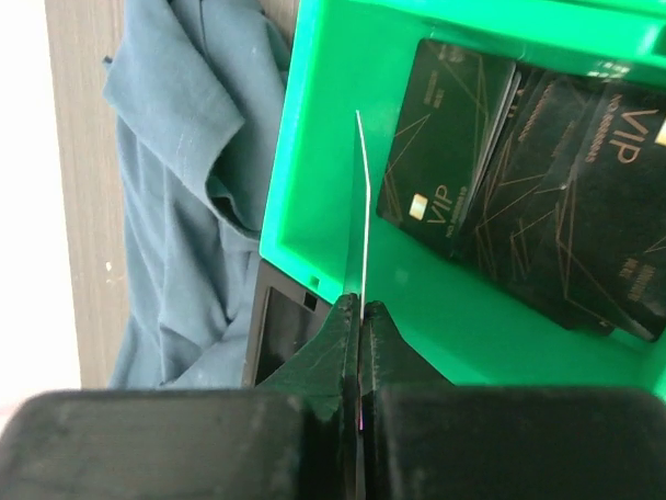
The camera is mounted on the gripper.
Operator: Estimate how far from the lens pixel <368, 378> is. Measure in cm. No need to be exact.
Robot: 8cm.
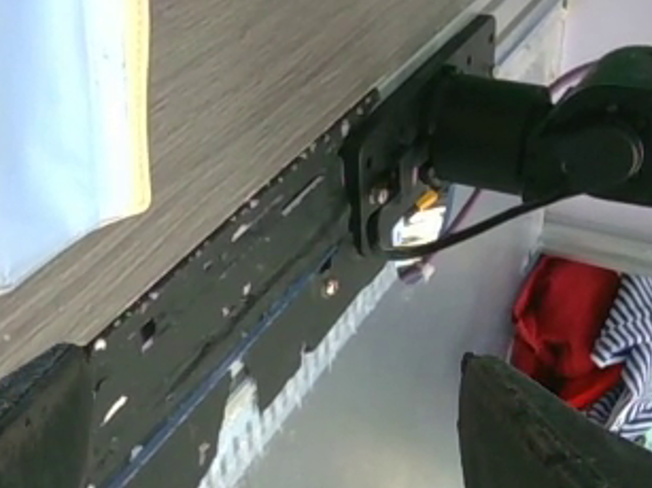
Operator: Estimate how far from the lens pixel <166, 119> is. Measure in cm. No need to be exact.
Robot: 32cm.
